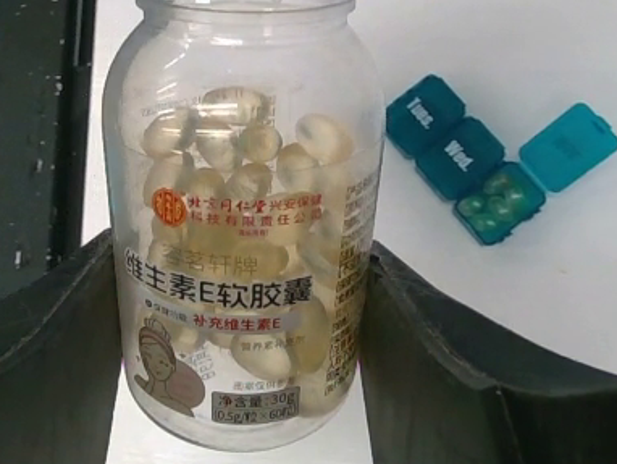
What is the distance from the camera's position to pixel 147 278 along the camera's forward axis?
4.21 inches

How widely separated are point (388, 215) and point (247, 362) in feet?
0.780

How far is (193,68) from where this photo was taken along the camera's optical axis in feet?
0.300

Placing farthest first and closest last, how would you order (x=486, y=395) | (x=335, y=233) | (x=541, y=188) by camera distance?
(x=541, y=188)
(x=335, y=233)
(x=486, y=395)

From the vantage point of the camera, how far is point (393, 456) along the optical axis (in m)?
0.108

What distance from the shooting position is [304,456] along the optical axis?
13.04 inches

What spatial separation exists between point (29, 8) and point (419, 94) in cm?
24.0

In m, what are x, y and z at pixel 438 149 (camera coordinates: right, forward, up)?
(0.064, 0.320, 0.042)

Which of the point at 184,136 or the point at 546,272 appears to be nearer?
the point at 184,136

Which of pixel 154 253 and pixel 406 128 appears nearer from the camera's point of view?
pixel 154 253

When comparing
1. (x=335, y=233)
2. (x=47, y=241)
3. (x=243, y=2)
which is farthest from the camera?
(x=47, y=241)

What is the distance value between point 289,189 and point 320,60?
20 millimetres

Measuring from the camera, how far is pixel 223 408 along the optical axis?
115 mm

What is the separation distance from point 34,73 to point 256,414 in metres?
0.315

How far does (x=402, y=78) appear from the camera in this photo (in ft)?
1.137

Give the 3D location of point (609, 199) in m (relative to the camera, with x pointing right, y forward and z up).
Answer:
(0.153, 0.335, 0.017)

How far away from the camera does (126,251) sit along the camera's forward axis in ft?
0.360

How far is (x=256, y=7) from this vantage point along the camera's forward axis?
0.086 m

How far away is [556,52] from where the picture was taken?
1.126 ft

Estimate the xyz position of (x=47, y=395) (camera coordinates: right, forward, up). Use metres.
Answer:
(-0.038, 0.090, -0.023)

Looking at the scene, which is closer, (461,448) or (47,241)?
(461,448)

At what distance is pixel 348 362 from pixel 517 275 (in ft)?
0.751

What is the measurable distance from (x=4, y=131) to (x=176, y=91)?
313 mm
